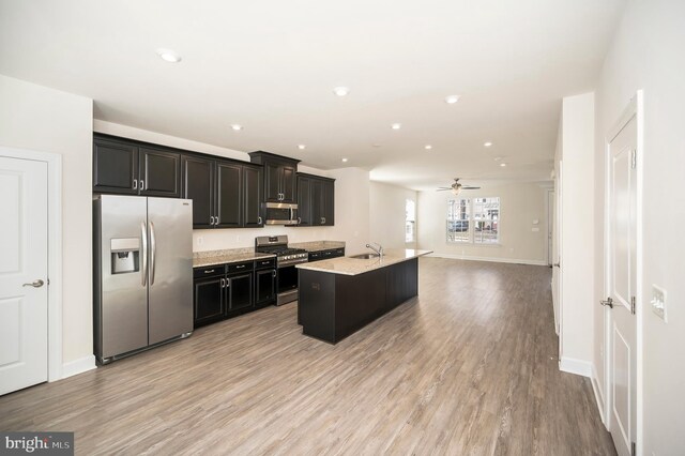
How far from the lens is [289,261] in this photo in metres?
5.29

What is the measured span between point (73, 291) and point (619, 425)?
15.0 feet

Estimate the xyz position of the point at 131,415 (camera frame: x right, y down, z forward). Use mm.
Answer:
(-1642, 1459, 2266)

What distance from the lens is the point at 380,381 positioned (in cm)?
274

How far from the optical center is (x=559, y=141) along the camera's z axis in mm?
3758

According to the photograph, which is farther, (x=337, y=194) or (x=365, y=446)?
(x=337, y=194)

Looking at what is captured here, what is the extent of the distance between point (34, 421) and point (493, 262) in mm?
11053

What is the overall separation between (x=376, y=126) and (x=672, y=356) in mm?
3405

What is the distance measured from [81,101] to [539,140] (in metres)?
5.89

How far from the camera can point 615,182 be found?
75.6 inches

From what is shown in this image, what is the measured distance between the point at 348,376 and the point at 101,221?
117 inches

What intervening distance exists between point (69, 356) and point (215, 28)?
331 centimetres

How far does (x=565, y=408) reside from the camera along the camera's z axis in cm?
235

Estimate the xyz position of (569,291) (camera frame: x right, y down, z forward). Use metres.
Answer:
(2.27, 0.63, 2.91)

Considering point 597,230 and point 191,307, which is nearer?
point 597,230

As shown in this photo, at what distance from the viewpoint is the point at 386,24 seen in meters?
1.84

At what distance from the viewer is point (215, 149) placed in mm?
4910

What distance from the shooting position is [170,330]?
3562 mm

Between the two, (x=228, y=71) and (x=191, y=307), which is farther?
(x=191, y=307)

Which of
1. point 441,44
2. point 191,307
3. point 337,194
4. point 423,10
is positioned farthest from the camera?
point 337,194

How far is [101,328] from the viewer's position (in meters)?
3.04

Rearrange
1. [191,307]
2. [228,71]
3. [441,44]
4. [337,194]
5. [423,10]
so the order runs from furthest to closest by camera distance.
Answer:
[337,194]
[191,307]
[228,71]
[441,44]
[423,10]

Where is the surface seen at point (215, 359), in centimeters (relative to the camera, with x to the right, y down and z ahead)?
(-139, 144, 319)
